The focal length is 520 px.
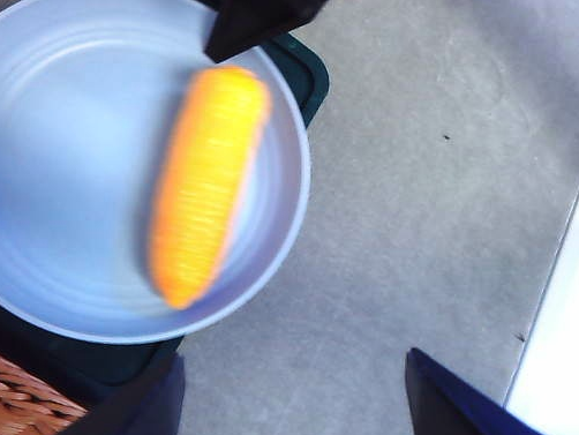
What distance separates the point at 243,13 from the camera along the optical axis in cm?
29.2

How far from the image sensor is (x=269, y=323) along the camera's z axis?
33.6cm

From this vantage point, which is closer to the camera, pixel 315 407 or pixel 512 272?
pixel 315 407

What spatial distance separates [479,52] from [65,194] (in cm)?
34.1

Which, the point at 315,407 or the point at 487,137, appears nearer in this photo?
the point at 315,407

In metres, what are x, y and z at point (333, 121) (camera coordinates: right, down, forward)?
(0.033, -0.070, 0.386)

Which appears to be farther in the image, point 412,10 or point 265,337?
point 412,10

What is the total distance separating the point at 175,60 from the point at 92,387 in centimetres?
21.1

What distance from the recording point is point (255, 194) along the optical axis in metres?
0.342

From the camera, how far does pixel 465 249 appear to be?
0.396m

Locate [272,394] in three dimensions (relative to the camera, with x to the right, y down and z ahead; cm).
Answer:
(-1.1, 11.1, 32.6)

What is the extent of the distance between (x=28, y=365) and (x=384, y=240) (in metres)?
0.239

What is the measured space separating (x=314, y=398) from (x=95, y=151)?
0.207 m

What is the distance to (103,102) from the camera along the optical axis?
333 mm

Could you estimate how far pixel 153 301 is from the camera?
12.05 inches

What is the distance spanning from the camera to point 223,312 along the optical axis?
302 mm

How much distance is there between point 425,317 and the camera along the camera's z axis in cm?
37.2
